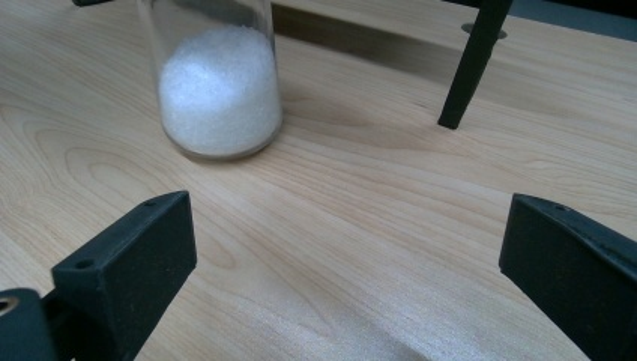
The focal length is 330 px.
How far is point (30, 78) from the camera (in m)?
0.189
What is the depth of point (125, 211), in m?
0.126
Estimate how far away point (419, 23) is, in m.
0.306
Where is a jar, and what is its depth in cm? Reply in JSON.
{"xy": [211, 35], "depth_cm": 12.0}
